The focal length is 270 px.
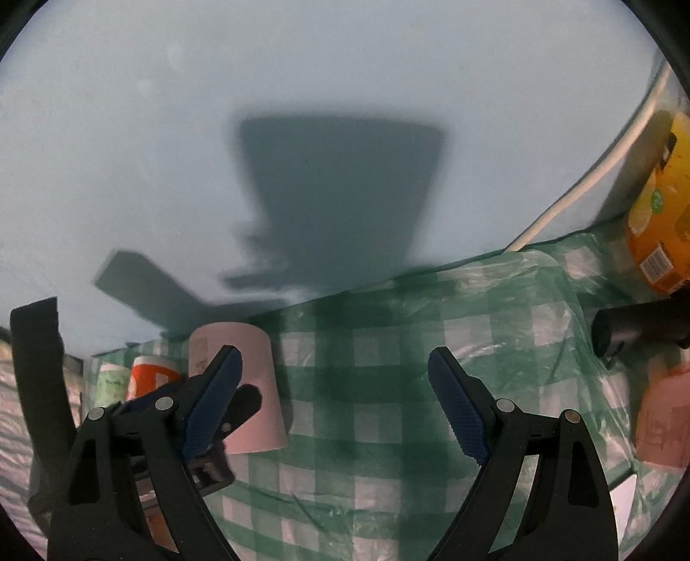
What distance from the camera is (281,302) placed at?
0.224 m

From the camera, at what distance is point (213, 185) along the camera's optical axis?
0.102 meters

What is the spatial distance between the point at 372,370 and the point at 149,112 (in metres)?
0.199

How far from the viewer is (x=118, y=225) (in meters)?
0.108

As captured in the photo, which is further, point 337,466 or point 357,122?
point 337,466

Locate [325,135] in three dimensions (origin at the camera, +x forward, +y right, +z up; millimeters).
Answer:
(89, -4, 54)

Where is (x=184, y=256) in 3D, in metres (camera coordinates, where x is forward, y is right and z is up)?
(0.146, -0.093, 0.014)

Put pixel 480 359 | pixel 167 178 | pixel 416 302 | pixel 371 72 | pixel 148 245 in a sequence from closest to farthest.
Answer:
pixel 371 72, pixel 167 178, pixel 148 245, pixel 480 359, pixel 416 302

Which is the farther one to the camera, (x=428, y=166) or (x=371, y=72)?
(x=428, y=166)

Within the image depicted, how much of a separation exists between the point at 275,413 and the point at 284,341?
69mm

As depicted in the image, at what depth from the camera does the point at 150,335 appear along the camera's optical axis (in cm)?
27.8

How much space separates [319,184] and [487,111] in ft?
0.262

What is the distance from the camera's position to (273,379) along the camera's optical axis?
0.609 feet

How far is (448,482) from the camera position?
132 mm

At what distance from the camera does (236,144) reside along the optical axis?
86mm

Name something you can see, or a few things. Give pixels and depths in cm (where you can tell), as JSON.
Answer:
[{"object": "pinkish container", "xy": [664, 423]}, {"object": "dark cylinder", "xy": [634, 327]}, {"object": "checkered cloth", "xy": [388, 388], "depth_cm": 17.7}]

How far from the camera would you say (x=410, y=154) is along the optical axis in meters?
0.099
